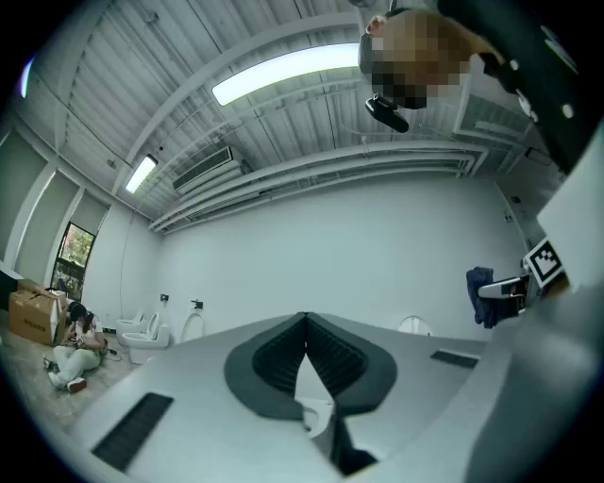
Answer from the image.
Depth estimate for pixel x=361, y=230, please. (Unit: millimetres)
Pixel x=361, y=230 sits about 1406 mm away.
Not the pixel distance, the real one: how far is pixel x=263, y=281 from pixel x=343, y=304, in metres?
Somewhere around 0.868 m.
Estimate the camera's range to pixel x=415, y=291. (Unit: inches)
40.1 in.
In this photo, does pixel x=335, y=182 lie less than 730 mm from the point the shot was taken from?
No
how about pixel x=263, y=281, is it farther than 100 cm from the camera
Yes
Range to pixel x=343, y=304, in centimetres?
117.9 cm or so.
